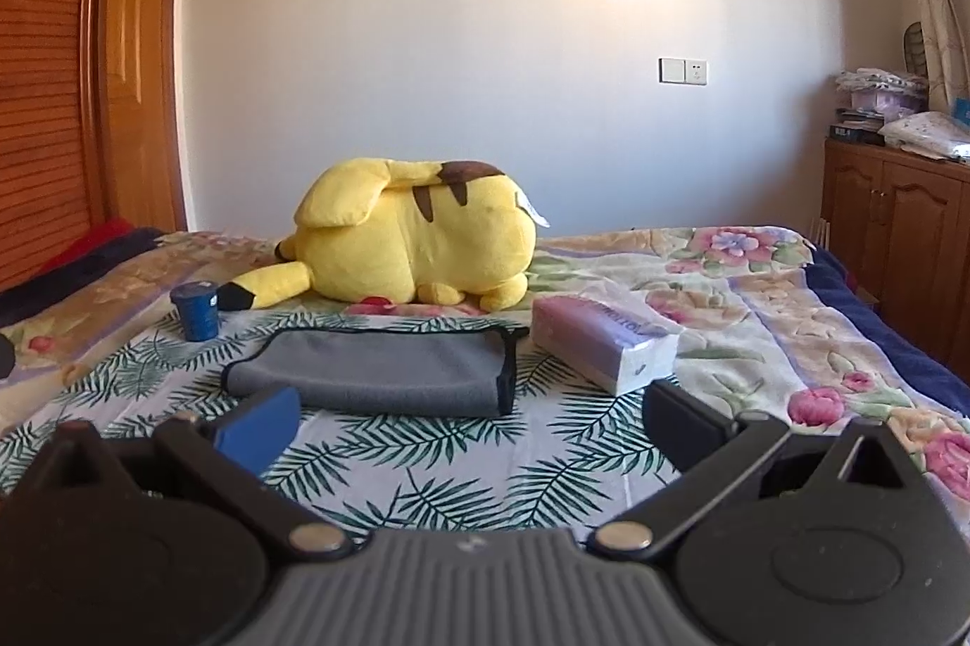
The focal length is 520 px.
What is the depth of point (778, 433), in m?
0.08
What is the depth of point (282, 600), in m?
0.04
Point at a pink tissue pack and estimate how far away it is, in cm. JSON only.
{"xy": [609, 336], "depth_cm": 50.4}
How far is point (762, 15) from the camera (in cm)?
149.1
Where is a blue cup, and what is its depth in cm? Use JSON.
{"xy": [195, 298], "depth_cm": 60.1}
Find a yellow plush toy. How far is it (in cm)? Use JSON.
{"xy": [398, 231], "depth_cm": 79.3}
